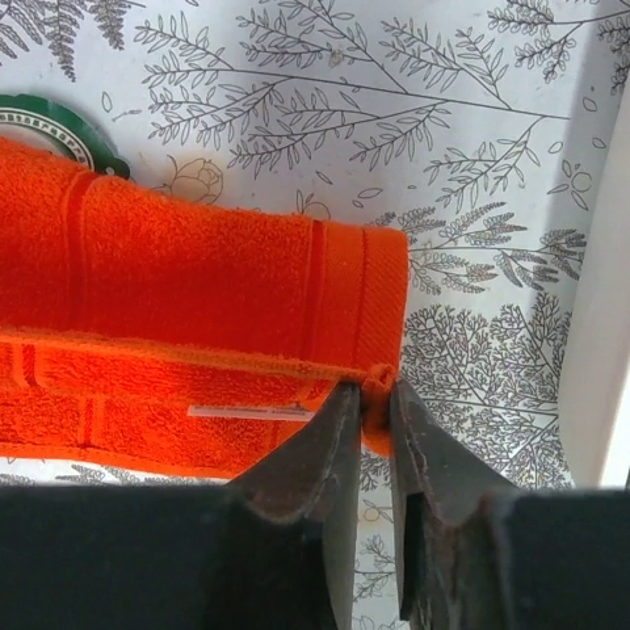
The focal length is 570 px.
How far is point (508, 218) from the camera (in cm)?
22.6
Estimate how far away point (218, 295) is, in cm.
18.1
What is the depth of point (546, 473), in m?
0.258
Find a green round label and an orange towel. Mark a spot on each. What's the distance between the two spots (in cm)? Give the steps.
Green round label: at (40, 124), depth: about 19.2 cm
Orange towel: at (55, 305), depth: about 17.6 cm
Offset in the image plane: about 6.4 cm
Depth offset = 19.2 - 17.6 = 1.6 cm
Distance = sqrt(offset in the image plane^2 + depth offset^2) = sqrt(6.4^2 + 1.6^2) = 6.6 cm
